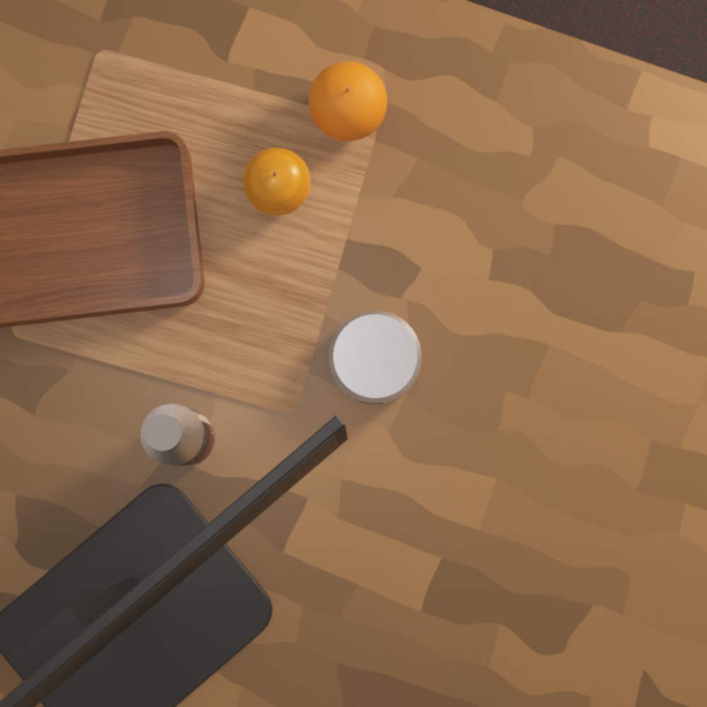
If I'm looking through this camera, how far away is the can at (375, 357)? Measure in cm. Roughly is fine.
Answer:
Roughly 117 centimetres from the viewpoint.
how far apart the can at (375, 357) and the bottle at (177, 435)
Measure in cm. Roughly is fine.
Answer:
approx 22 centimetres
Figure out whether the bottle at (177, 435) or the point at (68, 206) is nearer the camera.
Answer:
The bottle at (177, 435), by the look of it.
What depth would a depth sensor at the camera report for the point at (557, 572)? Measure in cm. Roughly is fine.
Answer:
About 119 centimetres.
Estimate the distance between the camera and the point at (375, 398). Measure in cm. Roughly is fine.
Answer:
Approximately 117 centimetres.
